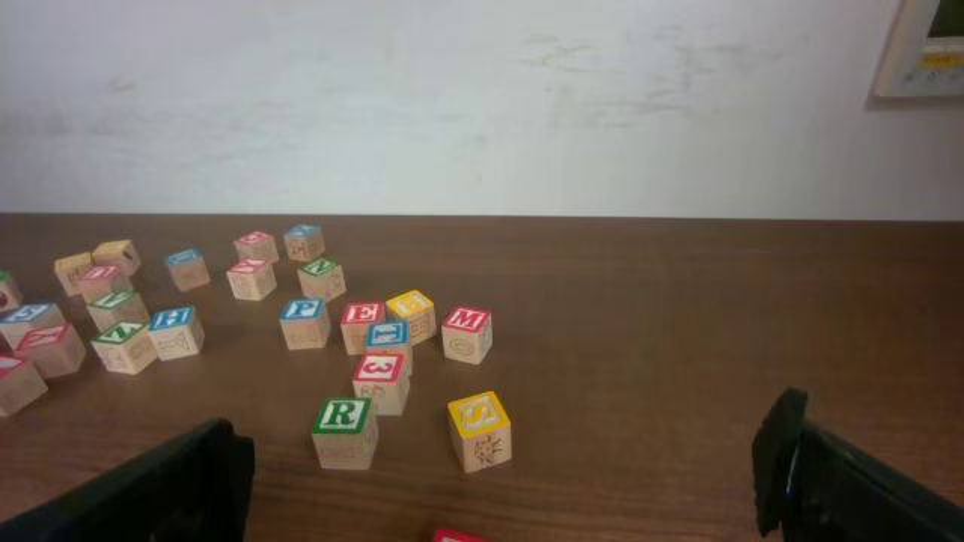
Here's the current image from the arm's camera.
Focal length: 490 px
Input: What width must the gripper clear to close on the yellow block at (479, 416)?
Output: 0.029m
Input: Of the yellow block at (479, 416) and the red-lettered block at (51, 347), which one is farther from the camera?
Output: the red-lettered block
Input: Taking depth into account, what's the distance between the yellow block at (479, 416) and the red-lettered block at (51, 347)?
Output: 0.348m
